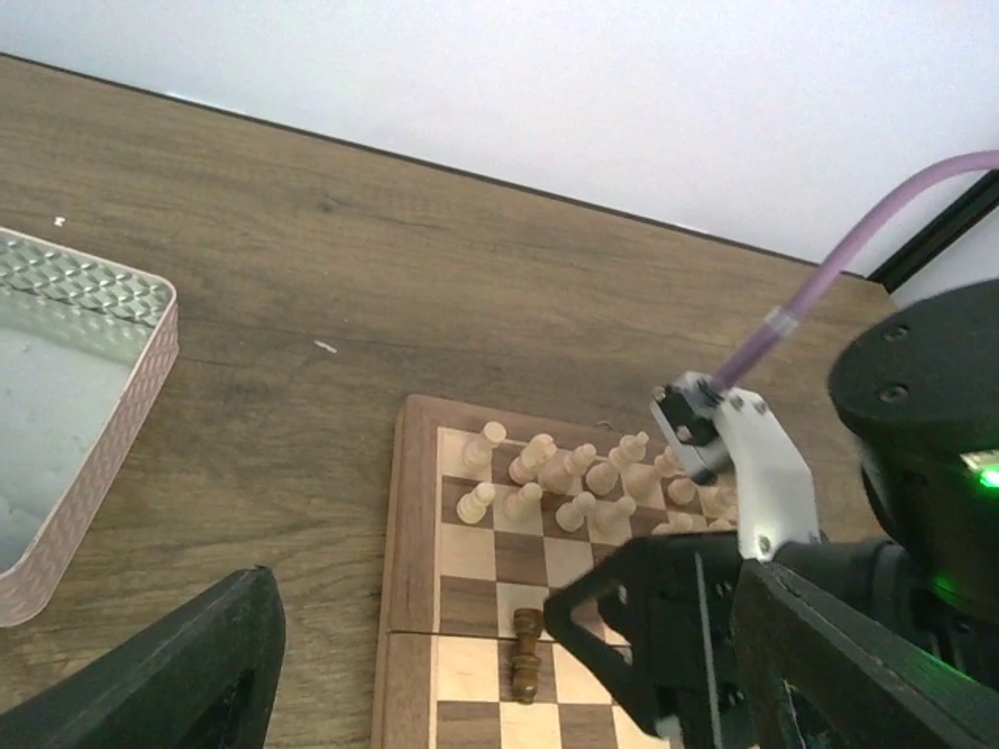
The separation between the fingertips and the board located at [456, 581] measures 23.2 cm.
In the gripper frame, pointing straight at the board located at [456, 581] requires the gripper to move down.
